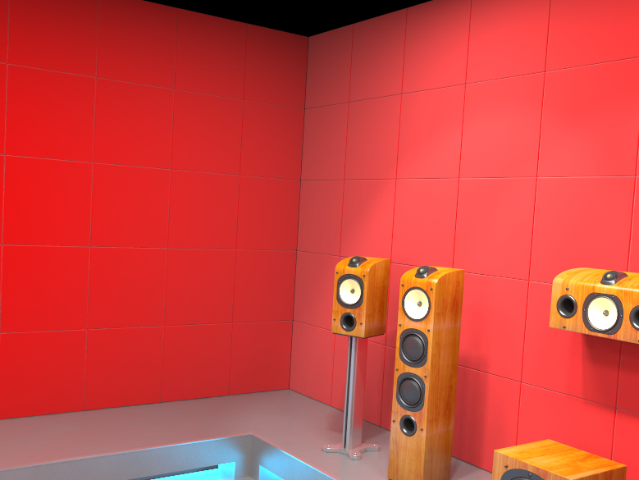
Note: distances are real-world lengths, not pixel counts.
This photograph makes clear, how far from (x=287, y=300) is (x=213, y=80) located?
1.59m

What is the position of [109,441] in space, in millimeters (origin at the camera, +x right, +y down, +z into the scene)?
(-1117, 1073, 3794)

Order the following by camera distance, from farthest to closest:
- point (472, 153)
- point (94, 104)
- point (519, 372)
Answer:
point (94, 104)
point (472, 153)
point (519, 372)

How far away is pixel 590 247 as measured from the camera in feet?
10.9

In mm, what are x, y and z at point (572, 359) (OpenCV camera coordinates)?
(1156, 548, 3361)

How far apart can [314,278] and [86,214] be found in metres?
1.59

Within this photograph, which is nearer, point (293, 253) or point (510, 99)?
point (510, 99)

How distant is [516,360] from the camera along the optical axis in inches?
142

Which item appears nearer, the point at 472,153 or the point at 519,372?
the point at 519,372

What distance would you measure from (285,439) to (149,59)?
2.42 metres

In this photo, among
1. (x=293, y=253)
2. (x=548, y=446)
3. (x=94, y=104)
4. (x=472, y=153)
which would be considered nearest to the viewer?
(x=548, y=446)

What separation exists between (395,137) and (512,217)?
100 centimetres

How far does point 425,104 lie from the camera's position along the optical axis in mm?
4182

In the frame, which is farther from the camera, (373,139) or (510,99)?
(373,139)

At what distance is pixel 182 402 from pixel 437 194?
2108 millimetres

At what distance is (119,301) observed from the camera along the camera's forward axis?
4421 millimetres

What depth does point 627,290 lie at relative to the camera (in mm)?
2916

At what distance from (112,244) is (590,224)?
2.69 metres

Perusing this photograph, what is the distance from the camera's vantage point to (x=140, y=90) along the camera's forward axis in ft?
14.5

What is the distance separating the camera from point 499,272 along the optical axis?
12.2 feet

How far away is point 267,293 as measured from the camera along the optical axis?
5055 mm

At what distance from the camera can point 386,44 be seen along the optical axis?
4462mm

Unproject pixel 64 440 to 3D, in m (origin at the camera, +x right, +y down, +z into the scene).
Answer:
(-1.35, 1.06, 3.77)
